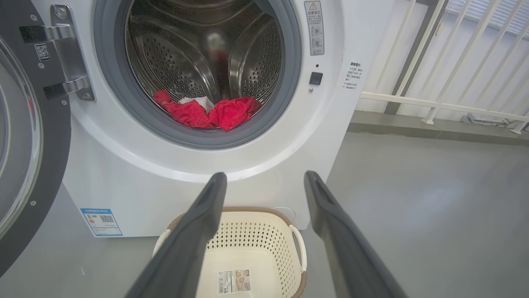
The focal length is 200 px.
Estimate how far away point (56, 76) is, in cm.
27.3
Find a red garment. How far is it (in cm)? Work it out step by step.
Location: (230, 114)
Endpoints: (211, 122), (254, 99)
Size in the image = √((254 − 211)² + (122 − 99)²) = 49 px
True size ≈ 11.6 cm
Depth = focal length × true size / size in the image = 200 × 11.6 / 49 = 47.3 cm
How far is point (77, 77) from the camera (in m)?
0.311
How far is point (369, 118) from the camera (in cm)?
148.0
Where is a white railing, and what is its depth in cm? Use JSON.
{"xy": [478, 85], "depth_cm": 142.6}
